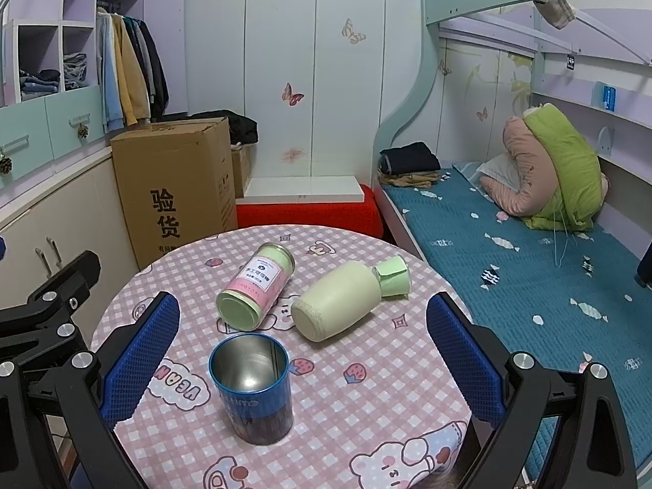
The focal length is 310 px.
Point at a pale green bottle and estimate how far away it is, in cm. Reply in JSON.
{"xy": [348, 299], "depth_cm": 38.7}
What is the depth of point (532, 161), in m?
1.22
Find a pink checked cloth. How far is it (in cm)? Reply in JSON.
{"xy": [328, 454], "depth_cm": 24.4}
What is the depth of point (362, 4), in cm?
153.2
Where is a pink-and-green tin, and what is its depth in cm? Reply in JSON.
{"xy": [257, 286], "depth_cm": 41.0}
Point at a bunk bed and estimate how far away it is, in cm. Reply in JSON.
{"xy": [531, 245], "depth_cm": 109.4}
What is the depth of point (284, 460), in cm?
23.9
